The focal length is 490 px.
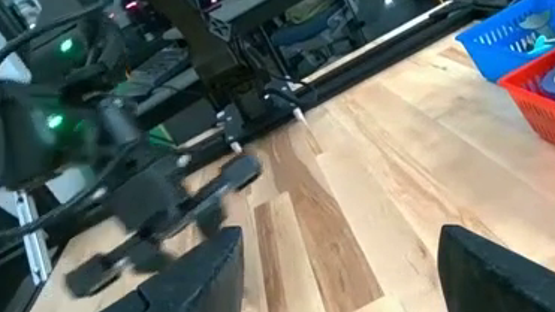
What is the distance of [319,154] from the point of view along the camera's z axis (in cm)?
58.9

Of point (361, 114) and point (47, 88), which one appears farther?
point (361, 114)

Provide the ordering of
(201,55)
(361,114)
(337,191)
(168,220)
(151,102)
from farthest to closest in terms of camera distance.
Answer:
1. (151,102)
2. (201,55)
3. (361,114)
4. (337,191)
5. (168,220)

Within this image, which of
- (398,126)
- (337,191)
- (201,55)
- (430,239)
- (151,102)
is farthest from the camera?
(151,102)

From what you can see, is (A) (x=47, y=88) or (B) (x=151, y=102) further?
(B) (x=151, y=102)

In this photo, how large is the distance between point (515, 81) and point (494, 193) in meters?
0.099

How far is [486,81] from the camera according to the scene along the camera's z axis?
53.3 cm

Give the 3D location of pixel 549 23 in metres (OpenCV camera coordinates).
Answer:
(0.293, -0.143, 0.501)

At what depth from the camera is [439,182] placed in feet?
1.362

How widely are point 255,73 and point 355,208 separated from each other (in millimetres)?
352

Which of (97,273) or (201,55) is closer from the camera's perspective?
(97,273)

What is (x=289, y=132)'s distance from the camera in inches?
27.76

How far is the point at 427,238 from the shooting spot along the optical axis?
362mm

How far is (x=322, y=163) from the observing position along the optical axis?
0.564 m

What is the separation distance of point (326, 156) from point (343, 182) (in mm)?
82

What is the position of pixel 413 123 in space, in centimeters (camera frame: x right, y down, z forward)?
(15.5, -3.7, 53.8)

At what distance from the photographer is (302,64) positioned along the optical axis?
3440 mm

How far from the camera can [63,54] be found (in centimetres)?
40.8

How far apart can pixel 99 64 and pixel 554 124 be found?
358mm

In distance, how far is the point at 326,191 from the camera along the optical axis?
0.502 m

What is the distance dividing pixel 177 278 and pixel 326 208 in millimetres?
400

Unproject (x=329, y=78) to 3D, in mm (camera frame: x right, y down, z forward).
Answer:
(87, -127, 784)

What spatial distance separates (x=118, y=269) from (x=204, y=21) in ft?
1.251
